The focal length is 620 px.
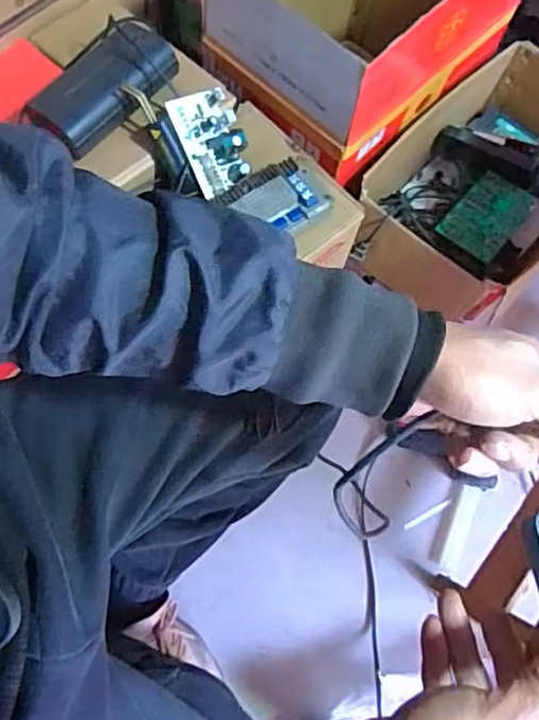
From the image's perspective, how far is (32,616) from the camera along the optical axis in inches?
18.86

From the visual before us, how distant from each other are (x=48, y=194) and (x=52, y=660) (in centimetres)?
35.1

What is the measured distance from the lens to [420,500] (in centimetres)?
96.5

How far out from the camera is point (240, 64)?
81.9cm

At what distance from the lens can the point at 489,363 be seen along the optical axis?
0.36 metres

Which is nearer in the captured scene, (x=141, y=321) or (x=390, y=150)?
(x=141, y=321)

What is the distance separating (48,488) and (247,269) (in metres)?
0.28

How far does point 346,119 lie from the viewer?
76.8 cm

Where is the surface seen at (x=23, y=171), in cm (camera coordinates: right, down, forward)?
(-13.0, -10.1, 29.8)

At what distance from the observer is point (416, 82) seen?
836 mm

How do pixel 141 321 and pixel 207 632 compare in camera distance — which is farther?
pixel 207 632

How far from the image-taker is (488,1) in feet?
2.67

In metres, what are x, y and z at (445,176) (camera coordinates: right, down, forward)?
(0.285, -0.324, 1.061)

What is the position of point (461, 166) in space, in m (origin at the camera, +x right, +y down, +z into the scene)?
(0.304, -0.332, 1.036)

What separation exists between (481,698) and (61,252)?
0.30 metres

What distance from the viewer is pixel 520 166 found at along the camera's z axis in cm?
98.3

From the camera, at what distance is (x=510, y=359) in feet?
1.18

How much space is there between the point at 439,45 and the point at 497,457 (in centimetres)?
64.5

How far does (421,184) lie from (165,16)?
1.720ft

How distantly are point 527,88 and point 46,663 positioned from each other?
3.387 feet
